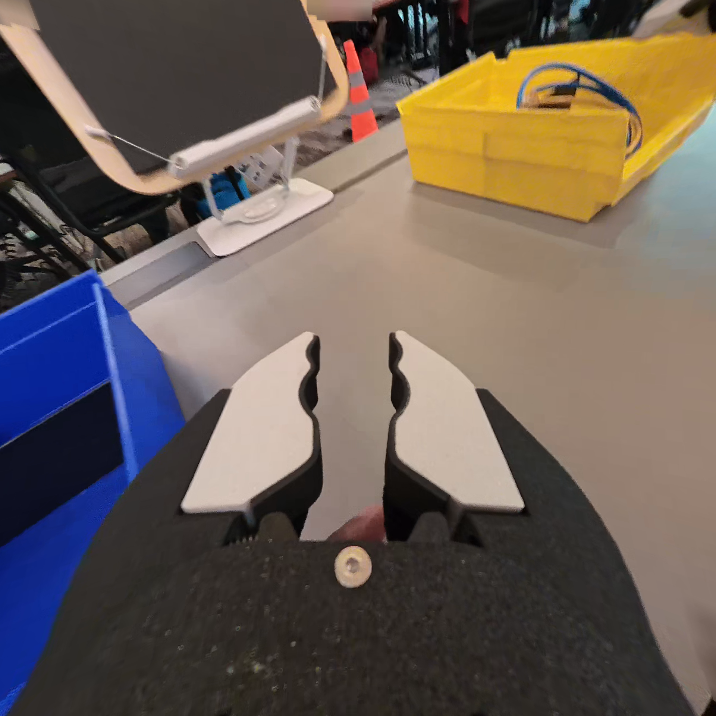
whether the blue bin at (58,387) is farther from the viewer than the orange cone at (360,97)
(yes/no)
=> No
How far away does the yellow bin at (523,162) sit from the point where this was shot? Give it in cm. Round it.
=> 34 centimetres
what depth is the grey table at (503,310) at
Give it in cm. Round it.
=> 28 centimetres
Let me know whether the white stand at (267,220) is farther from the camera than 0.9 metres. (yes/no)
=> No
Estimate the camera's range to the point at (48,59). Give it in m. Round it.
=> 0.30 metres
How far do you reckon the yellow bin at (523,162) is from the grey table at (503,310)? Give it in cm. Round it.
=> 19 centimetres
